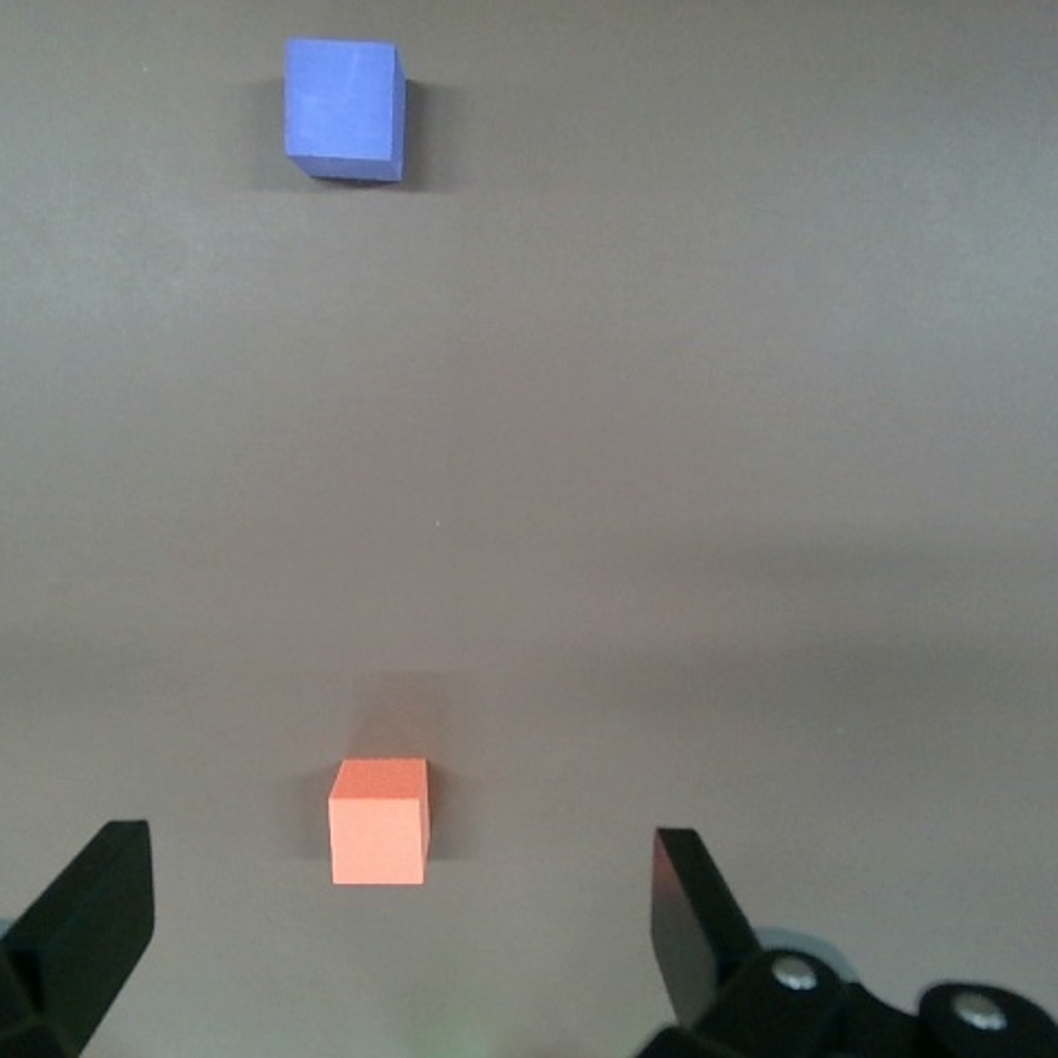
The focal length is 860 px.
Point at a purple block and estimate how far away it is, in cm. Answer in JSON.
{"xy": [344, 109], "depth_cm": 46.8}
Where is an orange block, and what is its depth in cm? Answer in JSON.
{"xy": [382, 821], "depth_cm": 55.7}
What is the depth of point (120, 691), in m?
0.602
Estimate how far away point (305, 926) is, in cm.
64.0
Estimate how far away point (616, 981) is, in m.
0.643
